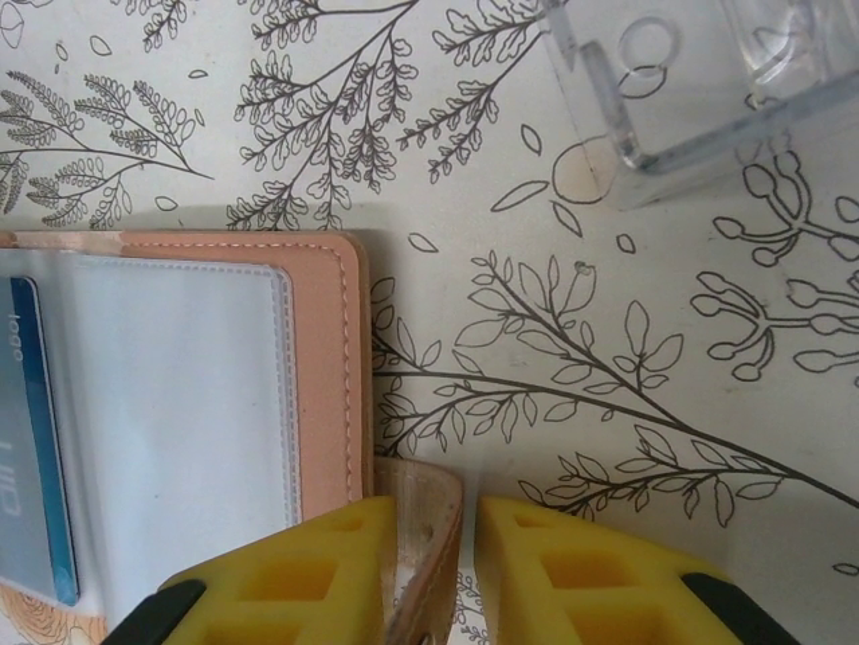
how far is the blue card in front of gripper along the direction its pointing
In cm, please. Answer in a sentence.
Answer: The blue card is 2.8 centimeters ahead.
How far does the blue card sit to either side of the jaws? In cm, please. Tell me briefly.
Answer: About 10.5 centimeters left, I think.
